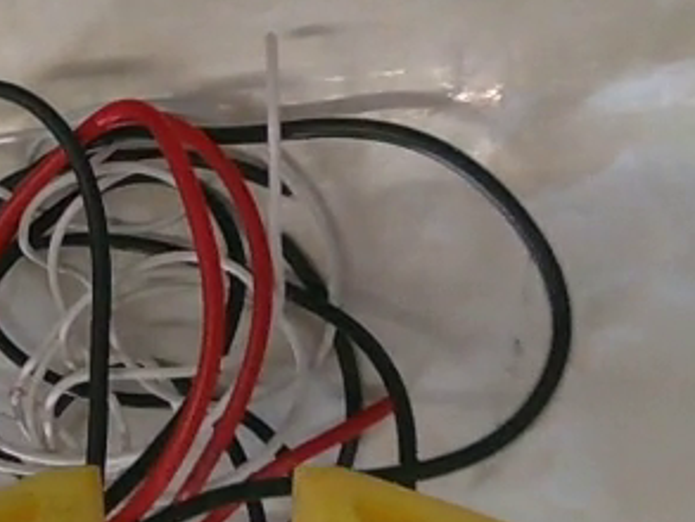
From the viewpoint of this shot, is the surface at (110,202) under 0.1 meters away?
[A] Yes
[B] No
B
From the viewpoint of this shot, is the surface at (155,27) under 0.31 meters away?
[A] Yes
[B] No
A
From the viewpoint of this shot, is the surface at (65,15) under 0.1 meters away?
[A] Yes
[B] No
B
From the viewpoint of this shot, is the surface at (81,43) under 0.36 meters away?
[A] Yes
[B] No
A
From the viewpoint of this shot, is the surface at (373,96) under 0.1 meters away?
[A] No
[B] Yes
A
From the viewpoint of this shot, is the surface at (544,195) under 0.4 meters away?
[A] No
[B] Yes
B
